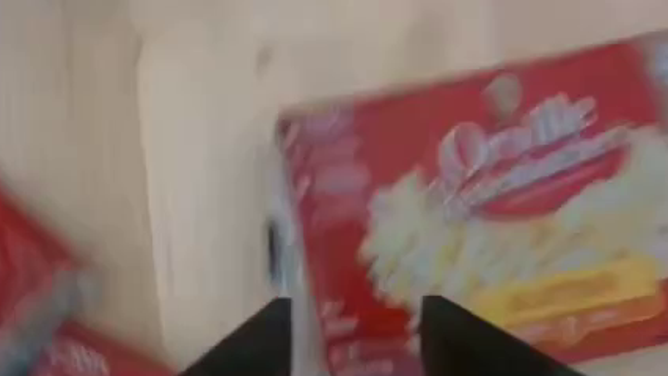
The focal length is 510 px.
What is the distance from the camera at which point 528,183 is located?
0.550ft

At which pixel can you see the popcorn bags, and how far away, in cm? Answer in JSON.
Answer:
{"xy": [539, 211], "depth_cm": 16.5}

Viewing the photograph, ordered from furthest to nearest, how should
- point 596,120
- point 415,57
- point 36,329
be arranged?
point 415,57, point 596,120, point 36,329

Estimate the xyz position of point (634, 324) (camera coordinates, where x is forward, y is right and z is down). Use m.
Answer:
(0.156, 0.091, 0.042)

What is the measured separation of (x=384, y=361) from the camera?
15.4cm

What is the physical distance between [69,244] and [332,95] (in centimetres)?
11.0

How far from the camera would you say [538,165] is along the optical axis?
16.9 cm

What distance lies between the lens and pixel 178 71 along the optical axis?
0.637ft

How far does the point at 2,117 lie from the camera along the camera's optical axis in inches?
7.45

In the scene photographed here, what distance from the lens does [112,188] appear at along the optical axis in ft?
0.600

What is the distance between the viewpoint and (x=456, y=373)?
0.276 feet

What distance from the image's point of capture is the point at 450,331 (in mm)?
87

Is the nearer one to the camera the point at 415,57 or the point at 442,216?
the point at 442,216

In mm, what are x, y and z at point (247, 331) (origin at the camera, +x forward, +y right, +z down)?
(84, -15, 24)

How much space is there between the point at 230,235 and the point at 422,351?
96 mm

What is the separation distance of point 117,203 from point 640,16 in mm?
206

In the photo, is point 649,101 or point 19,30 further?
point 19,30

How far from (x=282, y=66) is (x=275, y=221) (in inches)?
2.32
